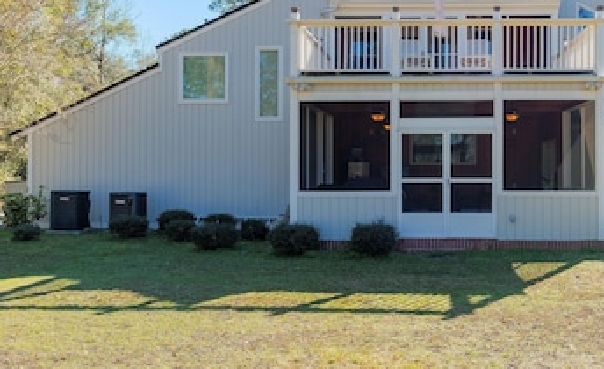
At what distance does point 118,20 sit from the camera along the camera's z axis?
103 ft

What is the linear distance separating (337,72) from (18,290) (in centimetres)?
611

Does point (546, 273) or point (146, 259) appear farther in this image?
point (146, 259)

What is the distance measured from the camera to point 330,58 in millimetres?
11021

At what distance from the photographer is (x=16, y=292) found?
806 cm

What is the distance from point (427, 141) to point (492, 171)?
1.39 m

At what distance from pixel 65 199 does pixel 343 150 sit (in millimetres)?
6661

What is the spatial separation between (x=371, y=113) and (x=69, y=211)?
295 inches

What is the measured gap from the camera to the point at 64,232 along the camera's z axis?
13.7 metres

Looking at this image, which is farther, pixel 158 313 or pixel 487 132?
pixel 487 132

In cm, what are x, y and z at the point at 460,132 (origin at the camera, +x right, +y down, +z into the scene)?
(307, -100, 984)

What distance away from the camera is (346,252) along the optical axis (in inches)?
395

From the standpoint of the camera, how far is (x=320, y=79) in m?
10.1

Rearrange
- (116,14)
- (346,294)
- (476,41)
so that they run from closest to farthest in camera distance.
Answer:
(346,294)
(476,41)
(116,14)

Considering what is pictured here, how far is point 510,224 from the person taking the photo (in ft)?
31.6

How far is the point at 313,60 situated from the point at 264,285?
4.97m

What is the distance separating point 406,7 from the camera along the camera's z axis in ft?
43.7

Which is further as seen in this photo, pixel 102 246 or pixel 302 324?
pixel 102 246

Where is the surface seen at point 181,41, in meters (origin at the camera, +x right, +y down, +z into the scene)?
(-2.85, -3.57, 13.98)

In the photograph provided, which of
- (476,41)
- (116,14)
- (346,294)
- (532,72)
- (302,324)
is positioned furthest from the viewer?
(116,14)

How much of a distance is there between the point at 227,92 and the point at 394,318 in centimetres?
919

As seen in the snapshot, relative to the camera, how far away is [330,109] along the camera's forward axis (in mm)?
11517

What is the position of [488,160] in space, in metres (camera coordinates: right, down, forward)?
(3.64, -0.46, 9.83)
